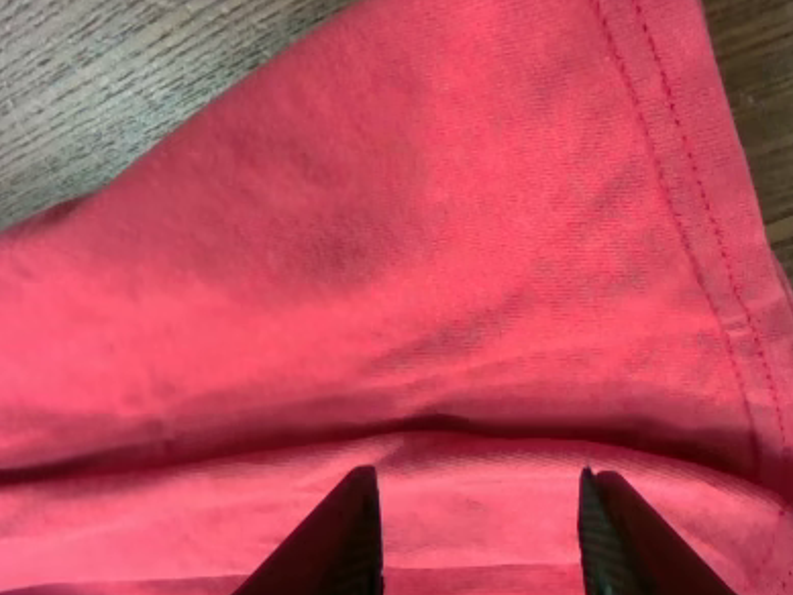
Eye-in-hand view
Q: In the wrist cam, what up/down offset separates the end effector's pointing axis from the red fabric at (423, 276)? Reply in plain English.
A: Measured in the wrist cam image, the red fabric at (423, 276)'s vertical distance from the end effector's aim line is 0.2 inches up.
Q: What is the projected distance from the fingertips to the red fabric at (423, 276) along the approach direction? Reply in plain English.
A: The fingertips would come level with the red fabric at (423, 276) after a forward move of 2.5 inches.
